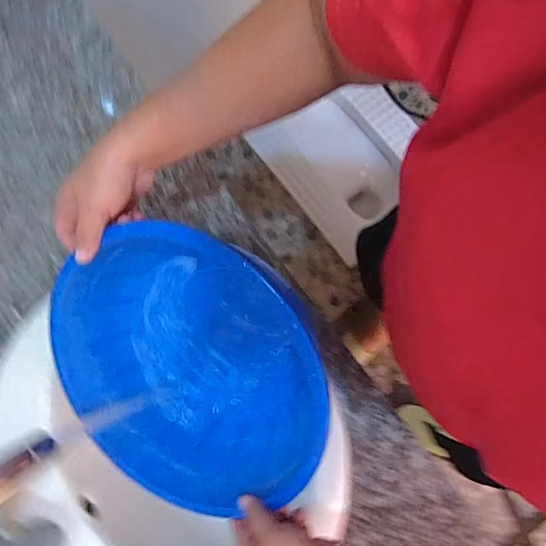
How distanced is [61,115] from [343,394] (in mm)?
570

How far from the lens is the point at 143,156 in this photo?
0.391 meters

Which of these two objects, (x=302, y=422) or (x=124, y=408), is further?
(x=124, y=408)

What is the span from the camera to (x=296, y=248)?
46.82 inches

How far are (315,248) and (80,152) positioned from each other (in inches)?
26.55

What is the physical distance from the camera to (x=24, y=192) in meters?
0.642

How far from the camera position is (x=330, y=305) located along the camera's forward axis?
117.6cm

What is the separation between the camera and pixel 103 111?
0.671 m

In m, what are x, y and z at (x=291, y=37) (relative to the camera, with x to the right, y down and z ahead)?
(0.015, -0.192, 0.365)

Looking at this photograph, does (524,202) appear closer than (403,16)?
Yes

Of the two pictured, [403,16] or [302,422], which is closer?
[403,16]

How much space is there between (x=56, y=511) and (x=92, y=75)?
60.3 centimetres

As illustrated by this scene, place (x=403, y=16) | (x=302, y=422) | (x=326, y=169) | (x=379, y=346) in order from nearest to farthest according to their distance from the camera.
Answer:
(x=403, y=16) → (x=302, y=422) → (x=379, y=346) → (x=326, y=169)

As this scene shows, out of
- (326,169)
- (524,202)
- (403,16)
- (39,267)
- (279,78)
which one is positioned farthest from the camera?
(326,169)

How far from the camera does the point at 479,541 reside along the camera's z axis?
530mm

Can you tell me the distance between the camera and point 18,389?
57.4 centimetres

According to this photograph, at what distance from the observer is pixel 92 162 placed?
37.6 cm

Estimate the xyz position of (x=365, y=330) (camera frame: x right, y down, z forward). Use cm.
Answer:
(25.4, 15.7, 122.6)

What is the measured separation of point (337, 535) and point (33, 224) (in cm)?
56.8

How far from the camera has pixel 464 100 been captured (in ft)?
0.799

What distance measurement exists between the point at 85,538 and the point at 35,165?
0.502m

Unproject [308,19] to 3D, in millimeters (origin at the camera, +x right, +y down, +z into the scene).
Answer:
(28, -201, 356)

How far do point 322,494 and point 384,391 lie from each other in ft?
2.427
